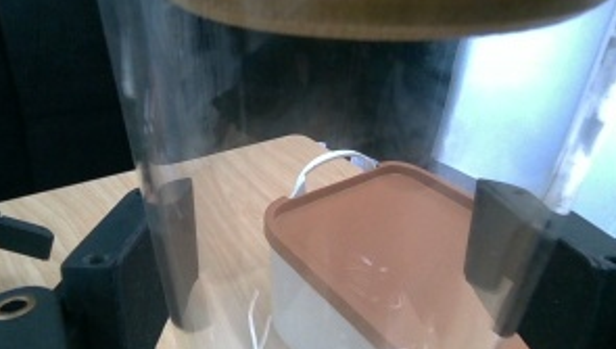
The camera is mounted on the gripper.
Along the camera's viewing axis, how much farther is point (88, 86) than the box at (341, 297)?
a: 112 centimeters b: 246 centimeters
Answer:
a
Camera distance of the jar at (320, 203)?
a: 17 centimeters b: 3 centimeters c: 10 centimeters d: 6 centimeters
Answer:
d
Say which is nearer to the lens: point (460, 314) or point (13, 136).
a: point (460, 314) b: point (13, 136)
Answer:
a
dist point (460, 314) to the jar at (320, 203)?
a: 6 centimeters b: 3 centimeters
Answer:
b
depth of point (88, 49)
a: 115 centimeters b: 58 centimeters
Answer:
a
